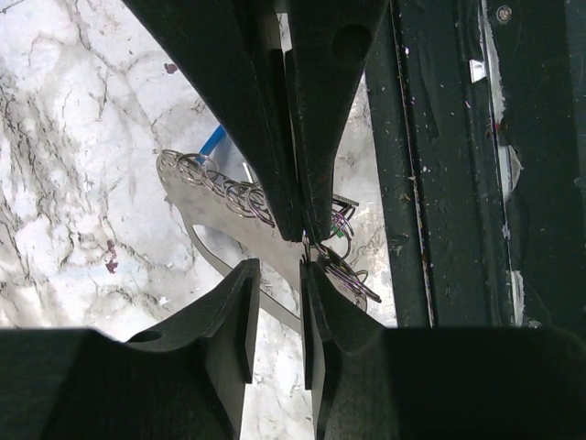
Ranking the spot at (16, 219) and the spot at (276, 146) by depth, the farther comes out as the spot at (16, 219).
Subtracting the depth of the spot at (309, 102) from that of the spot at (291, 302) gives 19.4 cm.
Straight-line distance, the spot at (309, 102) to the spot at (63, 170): 24.9 cm.
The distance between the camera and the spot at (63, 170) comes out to 26.0 cm.
